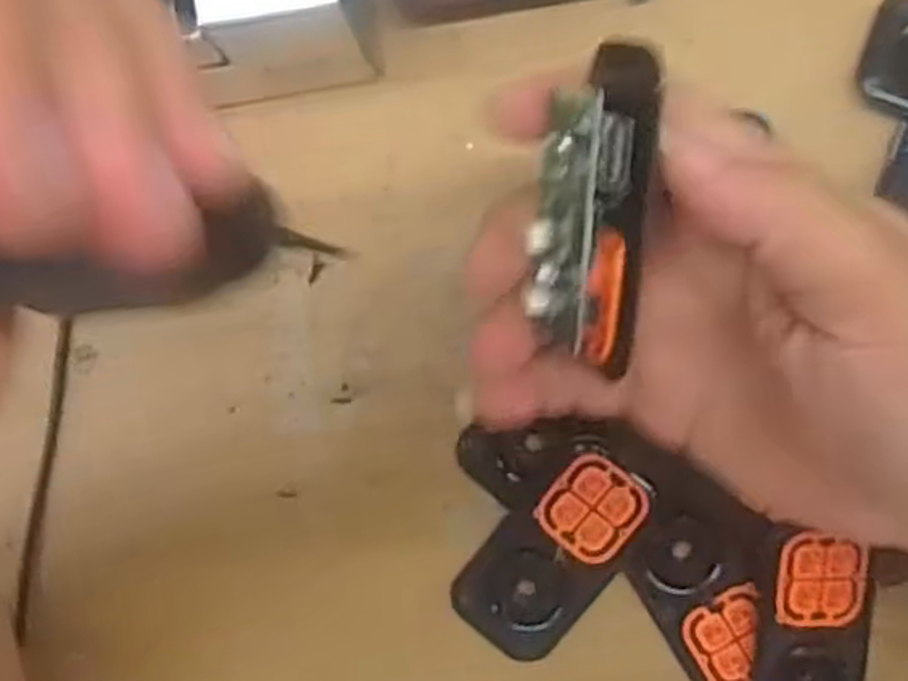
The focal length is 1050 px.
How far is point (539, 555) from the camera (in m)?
0.34
